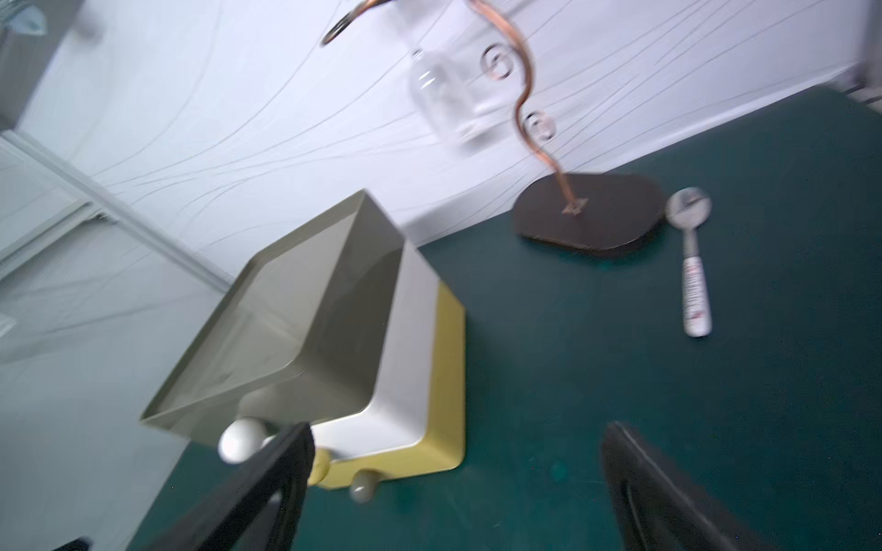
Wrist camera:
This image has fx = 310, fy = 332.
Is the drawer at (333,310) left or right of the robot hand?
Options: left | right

left

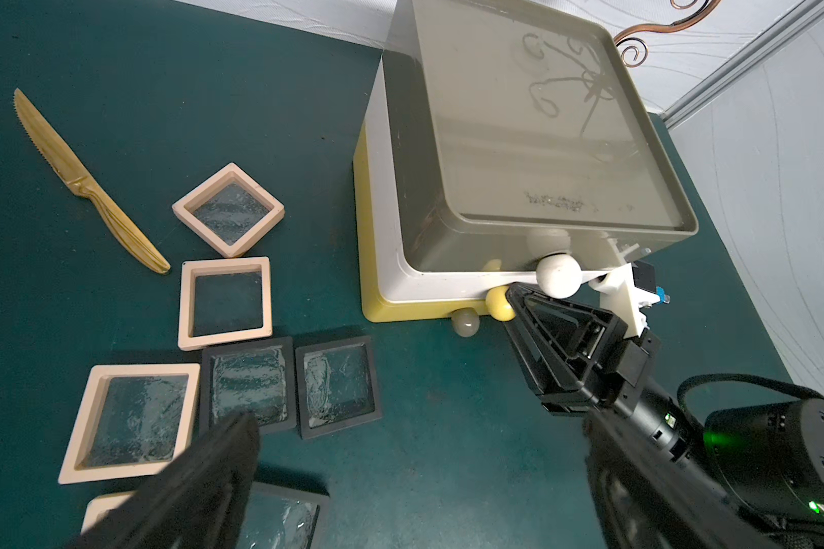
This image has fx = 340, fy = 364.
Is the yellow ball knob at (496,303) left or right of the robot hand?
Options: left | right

right

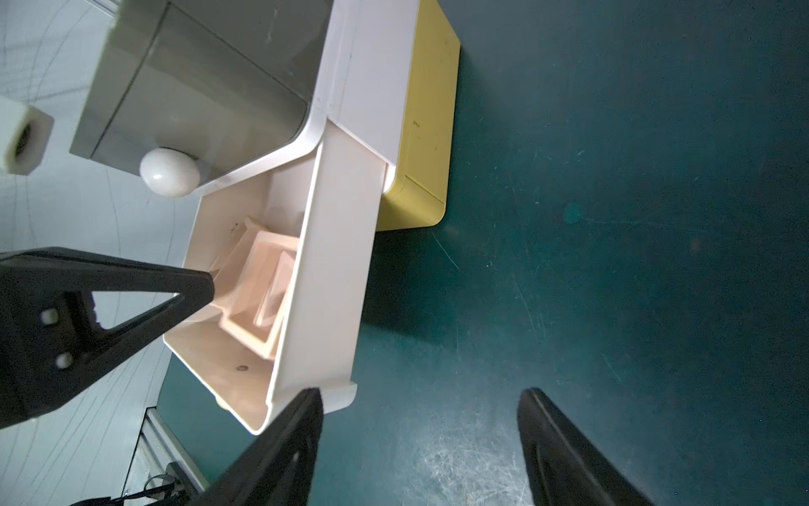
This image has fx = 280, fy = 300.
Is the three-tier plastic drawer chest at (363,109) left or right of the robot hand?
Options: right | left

left

